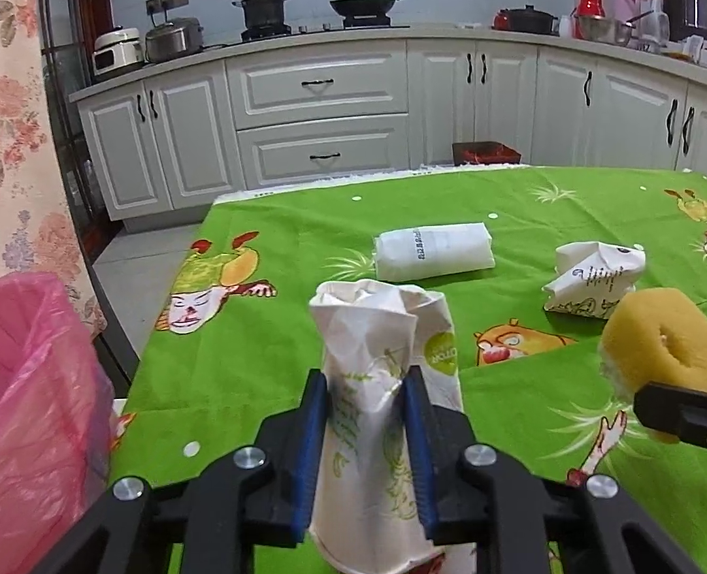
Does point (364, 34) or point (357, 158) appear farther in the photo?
point (357, 158)

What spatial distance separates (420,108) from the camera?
155.8 cm

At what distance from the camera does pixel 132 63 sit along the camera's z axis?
148.1 centimetres

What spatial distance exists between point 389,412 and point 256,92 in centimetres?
165.6

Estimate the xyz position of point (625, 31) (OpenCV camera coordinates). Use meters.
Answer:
(0.903, -0.855, 0.910)

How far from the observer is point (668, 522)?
0.131 meters

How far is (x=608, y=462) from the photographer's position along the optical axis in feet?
0.558

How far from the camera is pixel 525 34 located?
133.0 centimetres

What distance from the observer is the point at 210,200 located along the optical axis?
69.08 inches

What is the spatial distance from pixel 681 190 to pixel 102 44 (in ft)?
7.149

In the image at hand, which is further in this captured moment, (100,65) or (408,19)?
(408,19)

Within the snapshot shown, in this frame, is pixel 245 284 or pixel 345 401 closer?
pixel 345 401

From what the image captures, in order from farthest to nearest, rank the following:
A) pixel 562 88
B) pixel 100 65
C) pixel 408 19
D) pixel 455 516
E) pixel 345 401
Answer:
1. pixel 408 19
2. pixel 100 65
3. pixel 562 88
4. pixel 345 401
5. pixel 455 516

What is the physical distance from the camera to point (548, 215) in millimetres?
386

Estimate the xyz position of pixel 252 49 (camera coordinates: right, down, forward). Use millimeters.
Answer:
(-406, -935, 1362)

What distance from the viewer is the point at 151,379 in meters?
0.249

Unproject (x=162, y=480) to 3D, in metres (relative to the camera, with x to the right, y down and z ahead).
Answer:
(-0.107, 0.108, 0.187)

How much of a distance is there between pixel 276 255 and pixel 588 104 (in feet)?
4.435

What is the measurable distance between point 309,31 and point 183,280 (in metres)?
1.522

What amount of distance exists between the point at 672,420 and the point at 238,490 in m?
0.140

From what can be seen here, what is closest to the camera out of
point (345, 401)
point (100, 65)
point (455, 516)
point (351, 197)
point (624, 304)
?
point (455, 516)

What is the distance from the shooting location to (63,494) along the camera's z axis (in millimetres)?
142

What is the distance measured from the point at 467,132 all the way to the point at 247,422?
66.38 inches
